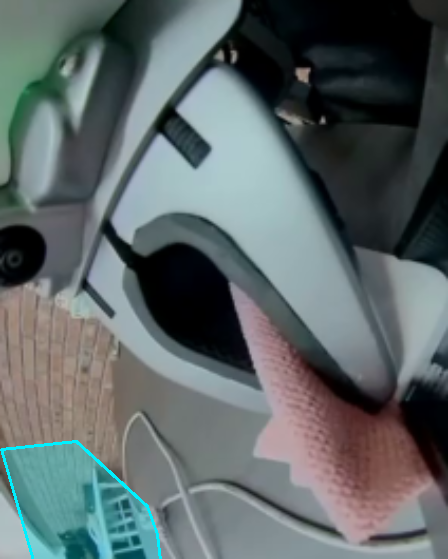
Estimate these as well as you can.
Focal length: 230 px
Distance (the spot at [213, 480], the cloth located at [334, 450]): 21 centimetres.
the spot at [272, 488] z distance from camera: 12 centimetres.
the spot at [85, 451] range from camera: 120 centimetres.
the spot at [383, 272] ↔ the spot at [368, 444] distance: 7 centimetres.
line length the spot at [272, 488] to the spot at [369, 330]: 15 centimetres.
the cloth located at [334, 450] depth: 5 centimetres.
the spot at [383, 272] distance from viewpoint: 8 centimetres.
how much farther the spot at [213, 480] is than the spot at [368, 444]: 13 centimetres.
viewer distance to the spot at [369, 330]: 6 centimetres.
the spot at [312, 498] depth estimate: 10 centimetres.
